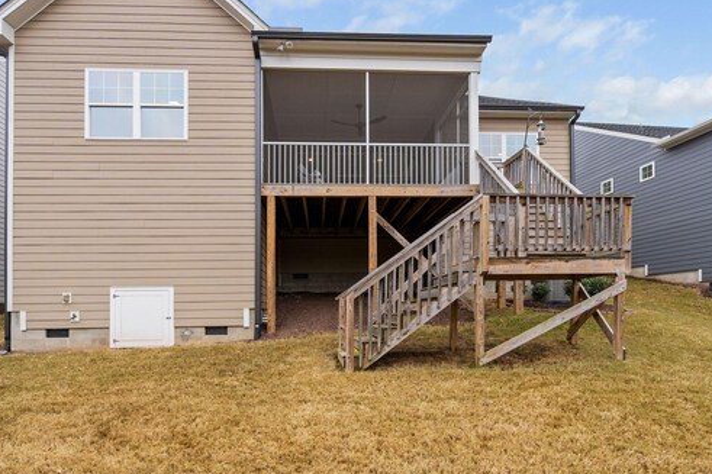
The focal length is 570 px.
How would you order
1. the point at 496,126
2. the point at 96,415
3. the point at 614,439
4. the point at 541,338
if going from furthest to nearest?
the point at 496,126 → the point at 541,338 → the point at 96,415 → the point at 614,439

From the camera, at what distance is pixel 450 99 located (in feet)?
43.5

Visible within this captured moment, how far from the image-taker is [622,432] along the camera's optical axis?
5297mm

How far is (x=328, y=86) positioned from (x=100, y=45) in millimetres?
4624

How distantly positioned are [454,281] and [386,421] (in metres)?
2.72

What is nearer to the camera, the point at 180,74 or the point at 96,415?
the point at 96,415

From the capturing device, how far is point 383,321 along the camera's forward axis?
8.86m

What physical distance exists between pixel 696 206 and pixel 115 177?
15807 mm

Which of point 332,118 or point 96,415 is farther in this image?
point 332,118

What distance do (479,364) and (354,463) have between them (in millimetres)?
3317

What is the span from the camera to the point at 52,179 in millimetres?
10530

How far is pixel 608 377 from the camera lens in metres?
6.99

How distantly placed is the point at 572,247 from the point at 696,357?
2.70 meters

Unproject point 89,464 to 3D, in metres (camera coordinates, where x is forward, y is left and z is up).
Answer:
(5.03, 2.28, -1.94)

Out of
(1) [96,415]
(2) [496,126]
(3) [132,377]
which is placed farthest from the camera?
(2) [496,126]

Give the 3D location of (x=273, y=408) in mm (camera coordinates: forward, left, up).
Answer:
(6304, 895, -1860)

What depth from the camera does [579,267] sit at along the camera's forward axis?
7.69 meters

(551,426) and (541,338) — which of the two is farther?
(541,338)

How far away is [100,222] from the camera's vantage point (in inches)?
416

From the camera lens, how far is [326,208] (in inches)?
516

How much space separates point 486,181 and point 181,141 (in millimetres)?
5771

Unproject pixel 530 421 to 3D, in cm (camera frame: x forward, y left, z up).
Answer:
(564, -173, -182)

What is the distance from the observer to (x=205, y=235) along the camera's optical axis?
422 inches
